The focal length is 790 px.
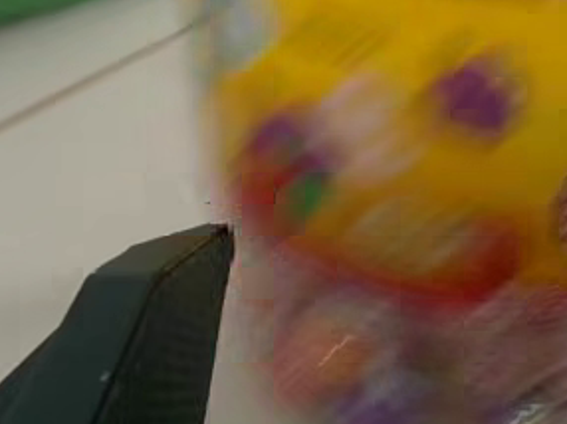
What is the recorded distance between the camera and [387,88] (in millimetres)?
103

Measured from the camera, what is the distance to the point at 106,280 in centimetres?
8.0

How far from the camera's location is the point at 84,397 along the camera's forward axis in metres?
0.065

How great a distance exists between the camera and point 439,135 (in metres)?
0.103

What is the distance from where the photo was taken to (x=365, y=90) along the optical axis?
10.5cm

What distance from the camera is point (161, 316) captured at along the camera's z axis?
77 millimetres

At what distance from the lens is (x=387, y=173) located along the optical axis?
0.110 metres
